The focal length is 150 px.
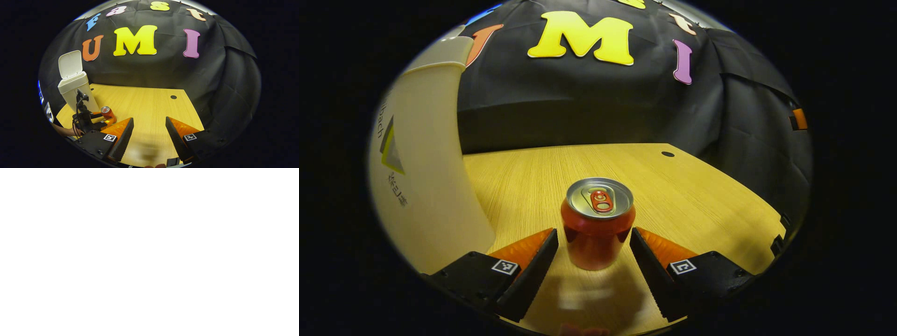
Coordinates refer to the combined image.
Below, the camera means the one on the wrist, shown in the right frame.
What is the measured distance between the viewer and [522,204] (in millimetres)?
237

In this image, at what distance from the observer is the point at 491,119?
13.29 inches

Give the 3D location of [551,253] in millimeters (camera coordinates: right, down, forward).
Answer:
(-42, 82, 111)

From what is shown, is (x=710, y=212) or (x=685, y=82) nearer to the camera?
(x=710, y=212)

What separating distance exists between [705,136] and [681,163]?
41.5cm

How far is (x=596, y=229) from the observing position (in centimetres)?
9.5

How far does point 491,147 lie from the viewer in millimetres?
402

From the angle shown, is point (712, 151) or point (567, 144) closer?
point (567, 144)

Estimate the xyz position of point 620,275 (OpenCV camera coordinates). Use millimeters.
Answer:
(26, 134, 132)

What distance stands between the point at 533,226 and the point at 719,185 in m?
0.482

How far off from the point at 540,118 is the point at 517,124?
0.076 meters

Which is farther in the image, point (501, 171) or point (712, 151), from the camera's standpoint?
point (712, 151)

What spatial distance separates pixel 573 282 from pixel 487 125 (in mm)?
488

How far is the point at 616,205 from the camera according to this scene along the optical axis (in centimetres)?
10.4

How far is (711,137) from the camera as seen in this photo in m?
0.628

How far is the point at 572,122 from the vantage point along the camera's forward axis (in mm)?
453

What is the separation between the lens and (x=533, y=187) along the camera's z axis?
28.3cm
